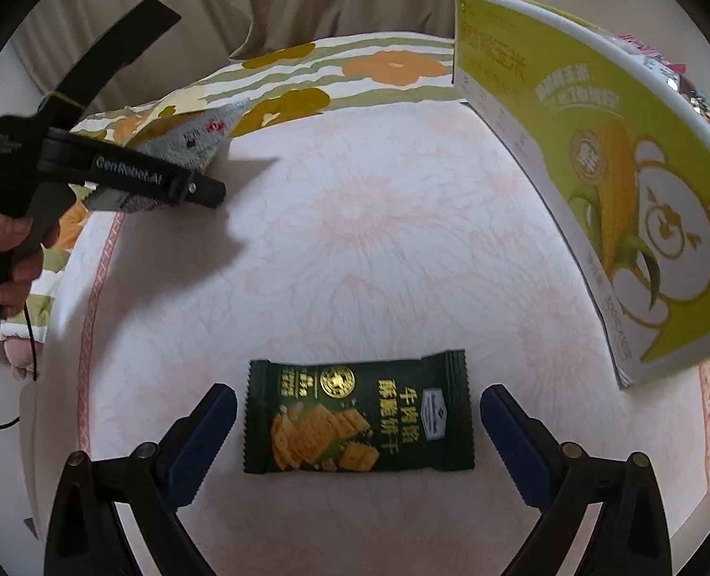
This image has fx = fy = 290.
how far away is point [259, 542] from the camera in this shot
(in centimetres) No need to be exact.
The range from the camera to point [259, 542] is 9 cm.
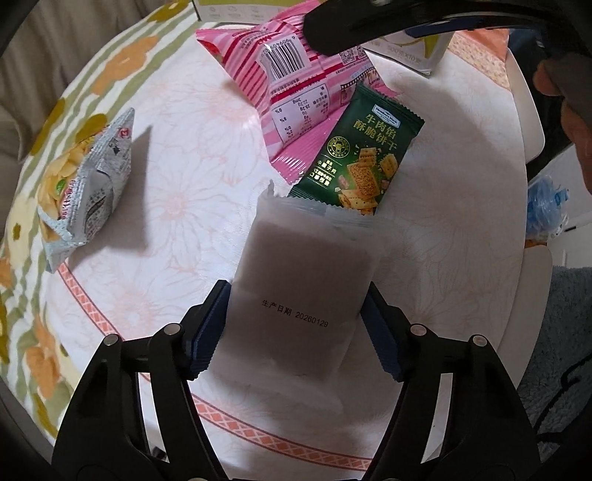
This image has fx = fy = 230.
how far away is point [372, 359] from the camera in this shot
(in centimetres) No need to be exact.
The range from the camera to point [372, 359] is 11 cm.
